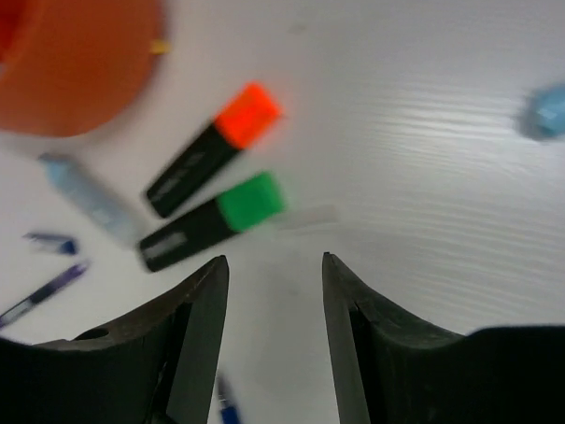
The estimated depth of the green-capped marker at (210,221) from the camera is 22 cm.
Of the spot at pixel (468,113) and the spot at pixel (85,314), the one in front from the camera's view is the spot at pixel (468,113).
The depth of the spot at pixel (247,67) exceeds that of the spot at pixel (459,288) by 3 cm.
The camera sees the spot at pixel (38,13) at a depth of 16 cm.
